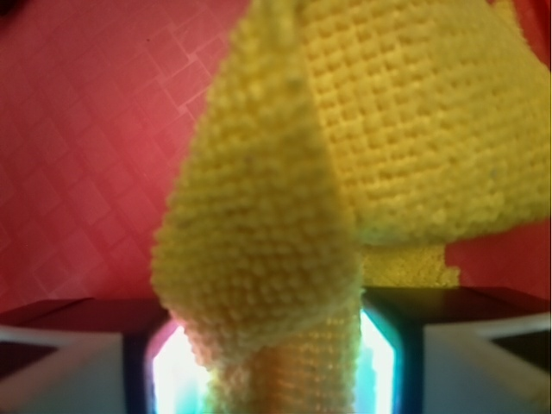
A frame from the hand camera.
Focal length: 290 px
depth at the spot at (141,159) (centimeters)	7.3
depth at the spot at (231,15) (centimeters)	7.2
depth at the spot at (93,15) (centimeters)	6.9
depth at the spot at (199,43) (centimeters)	7.2
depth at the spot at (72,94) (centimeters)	7.1
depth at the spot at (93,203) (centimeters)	7.3
